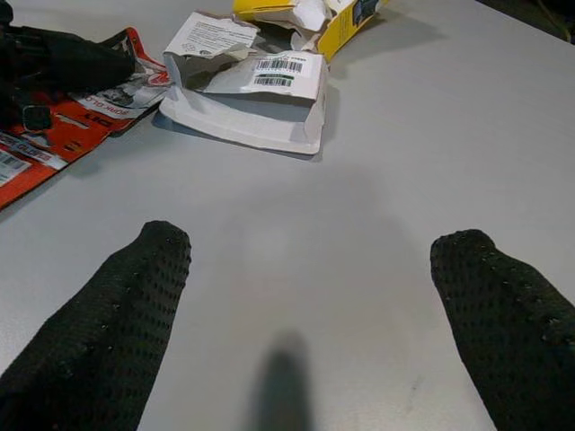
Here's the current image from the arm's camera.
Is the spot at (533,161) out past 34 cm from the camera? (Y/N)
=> N
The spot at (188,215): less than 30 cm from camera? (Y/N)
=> Y
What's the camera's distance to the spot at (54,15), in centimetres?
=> Approx. 30 cm
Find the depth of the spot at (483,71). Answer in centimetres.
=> Approx. 37 cm
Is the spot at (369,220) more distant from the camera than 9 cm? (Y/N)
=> Y
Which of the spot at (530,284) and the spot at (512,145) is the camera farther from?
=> The spot at (512,145)
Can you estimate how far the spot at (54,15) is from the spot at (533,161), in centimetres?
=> Approx. 39 cm
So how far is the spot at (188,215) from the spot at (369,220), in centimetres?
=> Approx. 10 cm
